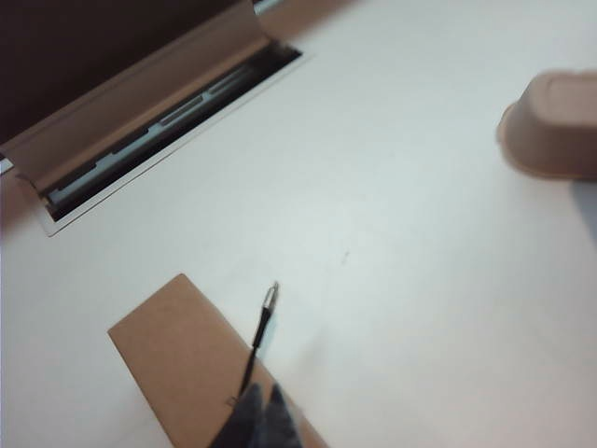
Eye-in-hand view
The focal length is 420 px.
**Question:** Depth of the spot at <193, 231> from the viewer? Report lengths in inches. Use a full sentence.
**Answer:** The z-distance from the camera to the spot at <193, 231> is 16.9 in.

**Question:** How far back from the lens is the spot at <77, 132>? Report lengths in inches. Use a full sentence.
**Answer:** From where the picture was taken, the spot at <77, 132> is about 20.8 in away.

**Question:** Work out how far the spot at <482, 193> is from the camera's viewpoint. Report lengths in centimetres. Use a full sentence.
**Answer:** From the viewpoint of this photo, the spot at <482, 193> is 39.1 cm away.

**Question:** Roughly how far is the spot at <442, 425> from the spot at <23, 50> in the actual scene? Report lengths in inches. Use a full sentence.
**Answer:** The distance separating the spot at <442, 425> and the spot at <23, 50> is roughly 21.9 in.

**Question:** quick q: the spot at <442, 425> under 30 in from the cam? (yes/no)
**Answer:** yes

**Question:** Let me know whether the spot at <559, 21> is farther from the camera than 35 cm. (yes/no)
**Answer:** yes

